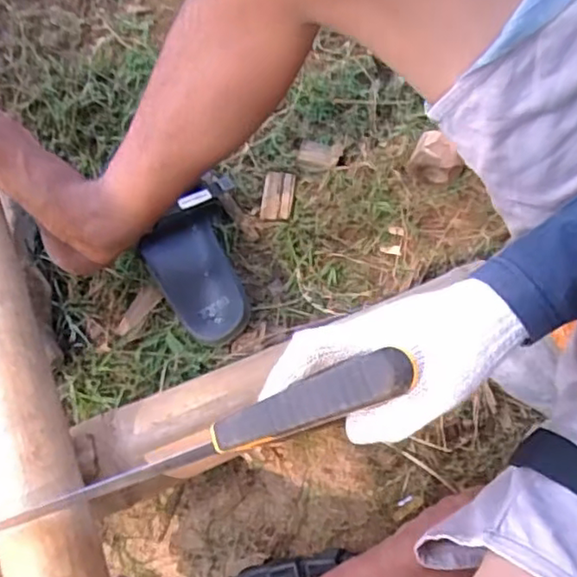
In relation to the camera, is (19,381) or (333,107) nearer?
(19,381)

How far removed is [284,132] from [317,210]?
0.12 metres

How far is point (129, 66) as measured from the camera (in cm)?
83.0

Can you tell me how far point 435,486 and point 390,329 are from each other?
0.37 meters

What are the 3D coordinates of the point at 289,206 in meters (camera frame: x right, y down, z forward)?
(0.002, -0.107, 0.817)

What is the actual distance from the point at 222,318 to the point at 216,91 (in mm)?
332

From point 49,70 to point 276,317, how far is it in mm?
444

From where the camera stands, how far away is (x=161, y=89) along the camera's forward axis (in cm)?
51.0

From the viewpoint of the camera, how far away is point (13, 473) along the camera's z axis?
496mm

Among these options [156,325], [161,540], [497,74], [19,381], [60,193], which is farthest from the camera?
[156,325]

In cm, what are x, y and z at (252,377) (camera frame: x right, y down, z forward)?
(-3.5, 8.8, 62.9)

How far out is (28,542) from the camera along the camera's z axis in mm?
477

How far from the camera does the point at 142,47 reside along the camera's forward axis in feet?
2.76

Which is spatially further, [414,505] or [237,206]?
[237,206]

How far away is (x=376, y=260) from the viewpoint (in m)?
0.79

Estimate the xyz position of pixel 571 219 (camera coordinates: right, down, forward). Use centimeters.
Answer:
(17.4, -4.2, 38.0)

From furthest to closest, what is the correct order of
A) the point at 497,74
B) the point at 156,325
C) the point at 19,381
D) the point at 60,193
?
the point at 156,325 > the point at 60,193 > the point at 19,381 > the point at 497,74

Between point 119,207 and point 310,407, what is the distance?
33.7 centimetres

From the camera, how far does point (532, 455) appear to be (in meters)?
0.42

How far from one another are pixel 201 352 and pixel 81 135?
1.106 ft

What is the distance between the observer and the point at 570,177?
1.480ft

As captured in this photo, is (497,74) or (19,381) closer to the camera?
(497,74)

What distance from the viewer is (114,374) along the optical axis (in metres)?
0.75
